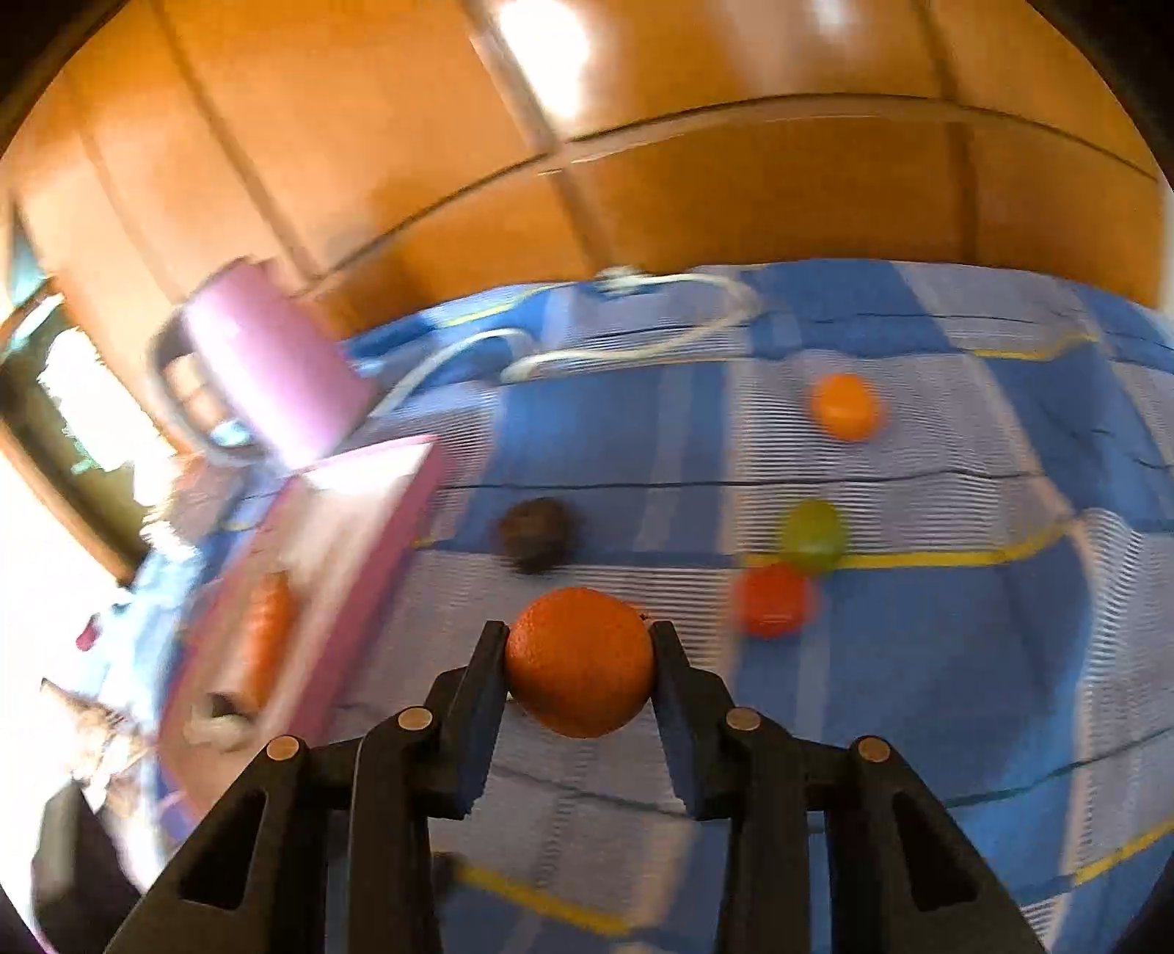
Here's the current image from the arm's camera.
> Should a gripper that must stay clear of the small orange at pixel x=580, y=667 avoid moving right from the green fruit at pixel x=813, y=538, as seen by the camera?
no
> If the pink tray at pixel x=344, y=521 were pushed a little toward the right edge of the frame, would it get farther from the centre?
no
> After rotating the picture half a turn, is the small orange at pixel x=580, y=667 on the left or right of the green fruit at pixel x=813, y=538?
right
